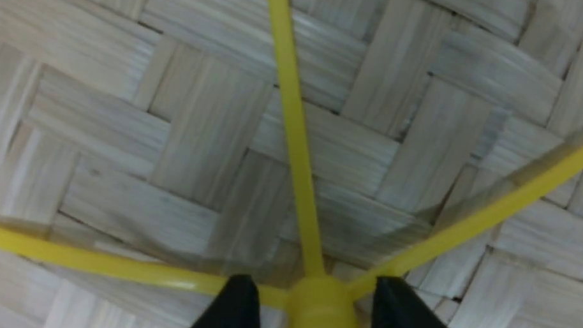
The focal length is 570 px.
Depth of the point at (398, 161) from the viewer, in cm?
11.6 centimeters
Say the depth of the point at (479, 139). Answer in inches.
4.6 inches
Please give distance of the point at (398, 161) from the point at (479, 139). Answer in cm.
1.8 centimeters
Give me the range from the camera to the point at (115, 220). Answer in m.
0.116 meters
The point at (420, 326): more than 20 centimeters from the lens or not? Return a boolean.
false
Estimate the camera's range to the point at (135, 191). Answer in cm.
11.5 centimeters
